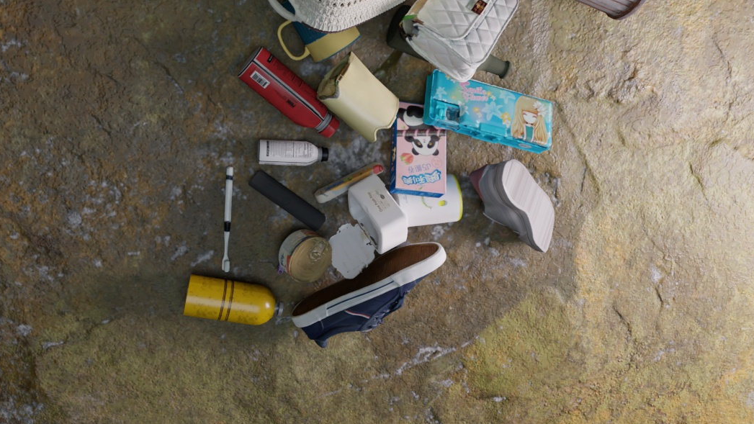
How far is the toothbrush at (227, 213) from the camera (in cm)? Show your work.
Edges: (229, 166), (225, 272)
Actual size across the line of sight: about 18.0 cm
Size in pixels = sqrt((229 - 225)^2 + (272 - 166)^2) = 106 px
Focal length: about 660 px
Distance = focal length * actual size / size in pixels = 660 * 18.0 / 106 = 112.1 cm
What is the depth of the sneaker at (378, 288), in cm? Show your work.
Edges: (303, 332), (445, 253)
Actual size across the line of sight: about 28.0 cm
Size in pixels = sqrt((445 - 303)^2 + (332 - 253)^2) = 162 px
Distance = focal length * actual size / size in pixels = 660 * 28.0 / 162 = 114.1 cm
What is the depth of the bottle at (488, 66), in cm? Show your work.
Edges: (392, 16), (504, 78)
Actual size across the line of sight: about 20.6 cm
Size in pixels = sqrt((504 - 392)^2 + (78 - 16)^2) = 128 px
Distance = focal length * actual size / size in pixels = 660 * 20.6 / 128 = 106.2 cm
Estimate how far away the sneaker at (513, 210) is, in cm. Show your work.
Edges: (480, 167), (546, 251)
Actual size across the line of sight: about 18.9 cm
Size in pixels = sqrt((546 - 480)^2 + (251 - 167)^2) = 107 px
Distance = focal length * actual size / size in pixels = 660 * 18.9 / 107 = 116.6 cm
